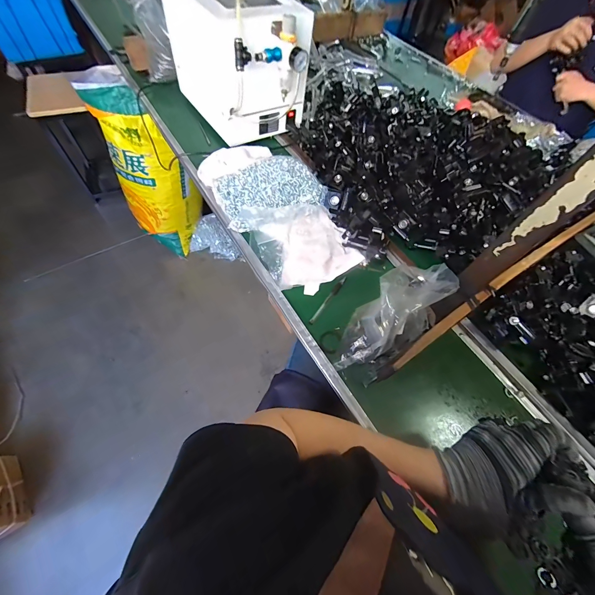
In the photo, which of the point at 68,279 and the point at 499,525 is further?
the point at 68,279

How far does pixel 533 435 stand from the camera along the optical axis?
0.299 m

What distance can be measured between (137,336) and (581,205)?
1.472 metres

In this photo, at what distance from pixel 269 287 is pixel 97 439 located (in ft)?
3.221

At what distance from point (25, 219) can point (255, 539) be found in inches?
65.22

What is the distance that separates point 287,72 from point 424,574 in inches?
32.00

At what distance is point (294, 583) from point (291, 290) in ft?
1.471

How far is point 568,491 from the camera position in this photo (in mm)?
256

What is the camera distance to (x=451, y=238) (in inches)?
24.54

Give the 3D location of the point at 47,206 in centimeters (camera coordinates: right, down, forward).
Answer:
(-116.4, -42.5, 132.8)

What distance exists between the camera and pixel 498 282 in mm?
487

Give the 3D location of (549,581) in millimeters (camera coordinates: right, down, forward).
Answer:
(300, 338, 339)

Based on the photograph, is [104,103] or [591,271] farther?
[104,103]

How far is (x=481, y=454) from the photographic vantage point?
312 mm

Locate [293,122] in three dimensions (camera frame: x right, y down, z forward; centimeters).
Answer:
(-1.0, -47.6, 77.5)

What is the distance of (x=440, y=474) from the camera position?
1.012 ft

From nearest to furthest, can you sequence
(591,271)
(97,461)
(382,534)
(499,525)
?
1. (382,534)
2. (499,525)
3. (591,271)
4. (97,461)

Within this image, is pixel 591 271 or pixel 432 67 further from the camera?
pixel 432 67

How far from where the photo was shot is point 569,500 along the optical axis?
0.253m

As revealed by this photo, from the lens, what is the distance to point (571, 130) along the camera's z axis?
93.7 cm

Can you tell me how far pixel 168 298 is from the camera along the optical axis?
1.384 meters

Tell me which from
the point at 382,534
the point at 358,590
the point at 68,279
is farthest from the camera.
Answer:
the point at 68,279

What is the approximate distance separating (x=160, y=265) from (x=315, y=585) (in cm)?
147.2
